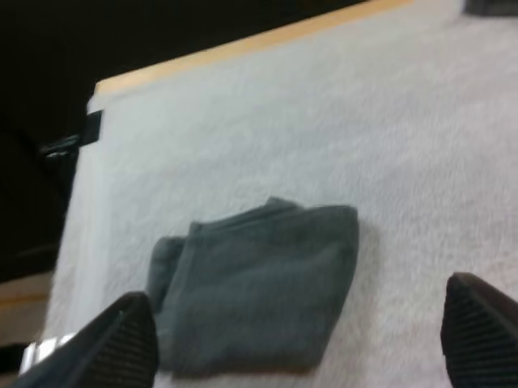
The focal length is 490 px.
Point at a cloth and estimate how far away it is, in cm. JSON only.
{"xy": [247, 293], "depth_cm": 40.9}
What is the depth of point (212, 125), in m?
0.582
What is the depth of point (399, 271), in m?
0.388
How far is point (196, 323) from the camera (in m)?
0.402
